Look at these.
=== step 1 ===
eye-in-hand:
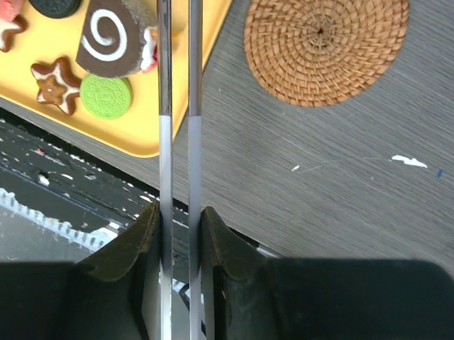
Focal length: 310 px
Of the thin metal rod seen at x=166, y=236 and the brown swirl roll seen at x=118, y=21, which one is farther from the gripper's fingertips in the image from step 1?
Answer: The brown swirl roll
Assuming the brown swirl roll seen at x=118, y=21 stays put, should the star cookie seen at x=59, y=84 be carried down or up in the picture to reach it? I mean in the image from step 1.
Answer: Up
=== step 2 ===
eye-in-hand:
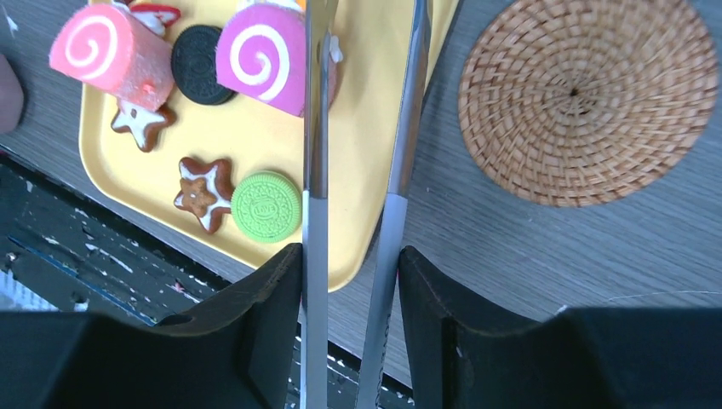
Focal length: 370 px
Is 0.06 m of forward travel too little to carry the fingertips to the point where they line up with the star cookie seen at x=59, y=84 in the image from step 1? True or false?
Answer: True
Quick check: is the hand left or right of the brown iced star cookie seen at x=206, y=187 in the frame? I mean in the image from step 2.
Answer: Right
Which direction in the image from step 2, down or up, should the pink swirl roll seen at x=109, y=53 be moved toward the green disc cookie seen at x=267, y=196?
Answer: Down
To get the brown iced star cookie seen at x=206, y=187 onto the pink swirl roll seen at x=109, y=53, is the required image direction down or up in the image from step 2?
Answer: Up
